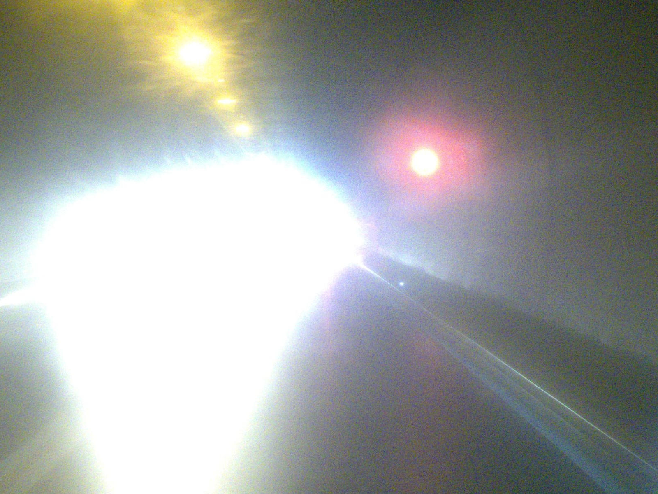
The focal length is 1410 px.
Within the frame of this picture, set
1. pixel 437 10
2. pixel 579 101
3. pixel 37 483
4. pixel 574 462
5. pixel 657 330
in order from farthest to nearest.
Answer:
pixel 437 10
pixel 579 101
pixel 657 330
pixel 574 462
pixel 37 483

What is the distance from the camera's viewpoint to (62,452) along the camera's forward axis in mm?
9239

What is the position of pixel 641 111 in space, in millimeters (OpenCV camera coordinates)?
(3332, -1437, 15043)

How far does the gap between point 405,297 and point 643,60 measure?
13.9m

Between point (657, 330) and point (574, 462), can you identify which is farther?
point (657, 330)

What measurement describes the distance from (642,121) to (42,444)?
7.84 metres

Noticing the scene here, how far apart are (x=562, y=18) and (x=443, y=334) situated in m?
4.44

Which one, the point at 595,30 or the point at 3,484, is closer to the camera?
the point at 3,484

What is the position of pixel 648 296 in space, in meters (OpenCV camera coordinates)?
(3.28, 0.51, 14.50)

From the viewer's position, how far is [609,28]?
1574 centimetres

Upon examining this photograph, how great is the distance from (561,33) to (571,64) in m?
0.58

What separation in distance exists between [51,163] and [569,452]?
27.1 meters

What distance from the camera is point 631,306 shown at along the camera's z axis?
597 inches

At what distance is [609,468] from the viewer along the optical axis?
28.7 ft

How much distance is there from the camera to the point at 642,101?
14.9 meters

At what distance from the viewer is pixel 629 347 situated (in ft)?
48.1

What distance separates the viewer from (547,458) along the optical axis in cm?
891

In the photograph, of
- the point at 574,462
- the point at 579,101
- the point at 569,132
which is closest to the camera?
the point at 574,462

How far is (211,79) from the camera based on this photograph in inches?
1299

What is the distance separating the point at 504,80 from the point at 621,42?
867cm

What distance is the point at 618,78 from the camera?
52.4 ft

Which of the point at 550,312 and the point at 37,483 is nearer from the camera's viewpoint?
the point at 37,483

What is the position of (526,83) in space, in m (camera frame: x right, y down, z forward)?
(3.09, -2.54, 22.08)
